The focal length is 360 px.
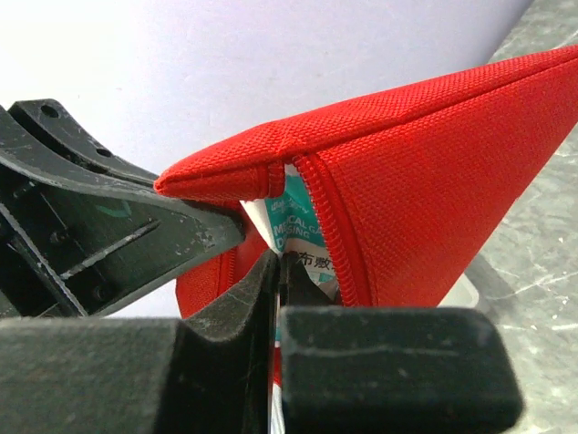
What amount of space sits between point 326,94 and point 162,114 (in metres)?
0.229

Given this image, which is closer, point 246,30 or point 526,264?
point 526,264

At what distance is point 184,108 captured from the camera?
48.3cm

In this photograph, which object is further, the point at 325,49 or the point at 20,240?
the point at 325,49

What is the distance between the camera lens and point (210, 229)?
0.472 ft

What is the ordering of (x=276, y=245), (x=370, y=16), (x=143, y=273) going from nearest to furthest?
(x=276, y=245)
(x=143, y=273)
(x=370, y=16)

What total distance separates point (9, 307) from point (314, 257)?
0.126 m

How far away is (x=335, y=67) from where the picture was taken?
1.635 ft

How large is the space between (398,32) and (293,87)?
16.7 centimetres

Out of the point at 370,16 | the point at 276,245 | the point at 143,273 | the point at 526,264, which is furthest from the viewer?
the point at 370,16

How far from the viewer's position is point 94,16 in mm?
414

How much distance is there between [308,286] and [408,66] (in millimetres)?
512

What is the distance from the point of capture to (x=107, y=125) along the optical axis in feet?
1.546

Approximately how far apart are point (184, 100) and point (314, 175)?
1.435 ft

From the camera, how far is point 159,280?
5.95 inches

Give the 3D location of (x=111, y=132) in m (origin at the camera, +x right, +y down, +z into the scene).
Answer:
(-0.236, -0.112, 0.477)

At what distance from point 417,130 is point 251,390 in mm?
81

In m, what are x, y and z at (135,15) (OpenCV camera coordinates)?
(-0.182, -0.238, 0.422)

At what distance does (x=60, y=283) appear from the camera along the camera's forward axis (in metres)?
0.150

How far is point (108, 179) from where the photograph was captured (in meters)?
0.150

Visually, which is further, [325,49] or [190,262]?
[325,49]

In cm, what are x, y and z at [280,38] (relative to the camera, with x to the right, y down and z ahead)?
(-1.1, -23.5, 46.8)

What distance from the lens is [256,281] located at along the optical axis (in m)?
0.105
